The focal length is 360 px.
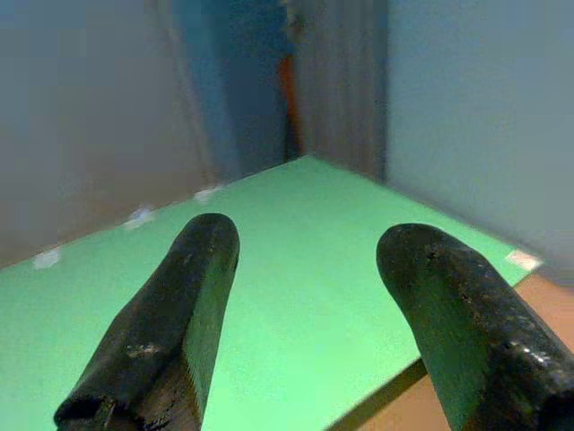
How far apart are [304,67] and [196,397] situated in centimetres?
88.4

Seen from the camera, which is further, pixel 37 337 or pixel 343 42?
pixel 343 42

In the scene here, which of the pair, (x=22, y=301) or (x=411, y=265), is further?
(x=22, y=301)

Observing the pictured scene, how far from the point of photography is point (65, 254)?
0.527 m

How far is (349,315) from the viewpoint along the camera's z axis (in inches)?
13.53

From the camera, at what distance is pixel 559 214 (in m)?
0.365

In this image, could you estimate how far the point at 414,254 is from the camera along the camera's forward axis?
83 mm

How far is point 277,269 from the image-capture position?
41.8 centimetres

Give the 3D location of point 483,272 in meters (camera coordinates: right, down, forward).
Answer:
(0.038, 0.012, 0.070)

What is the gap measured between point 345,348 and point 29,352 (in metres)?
0.320

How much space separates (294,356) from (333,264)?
0.411 ft

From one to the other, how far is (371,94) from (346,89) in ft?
0.254

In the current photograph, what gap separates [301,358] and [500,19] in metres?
0.368

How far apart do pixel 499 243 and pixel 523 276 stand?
0.050 m

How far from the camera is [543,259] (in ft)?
1.283

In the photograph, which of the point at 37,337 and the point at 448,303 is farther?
the point at 37,337

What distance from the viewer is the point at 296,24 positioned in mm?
831

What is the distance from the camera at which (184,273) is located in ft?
0.227

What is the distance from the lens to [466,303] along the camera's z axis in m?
0.065

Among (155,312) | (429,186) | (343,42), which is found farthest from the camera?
(343,42)

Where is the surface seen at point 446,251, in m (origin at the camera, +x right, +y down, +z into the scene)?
(0.034, 0.009, 0.077)

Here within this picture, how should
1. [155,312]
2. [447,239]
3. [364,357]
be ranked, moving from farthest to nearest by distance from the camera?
[364,357], [447,239], [155,312]

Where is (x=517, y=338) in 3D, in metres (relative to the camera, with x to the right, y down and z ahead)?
(0.037, 0.020, 0.058)
